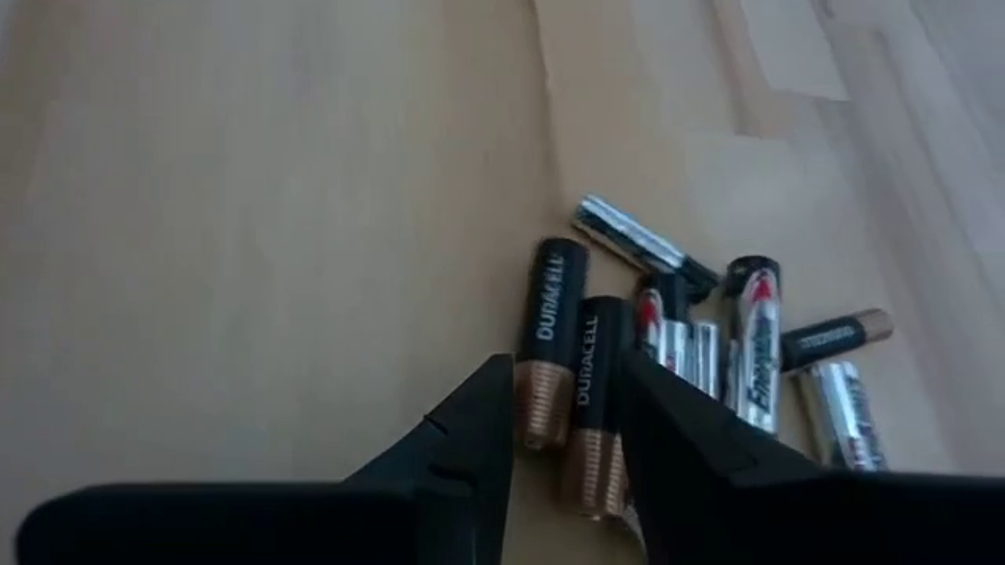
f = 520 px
Getting the silvery battery @ (833, 390) to the black-and-copper Duracell battery @ (545, 355) means moving it which way on screen, right or left? left
In the wrist camera image, does the black-and-copper AA battery @ (836, 336) need to be moved right or left to be at the black-and-copper Duracell battery @ (545, 355)? left
Assess: is the black-and-copper Duracell battery @ (545, 355) too wide for a finger spread of 23 mm? Return a boolean. False
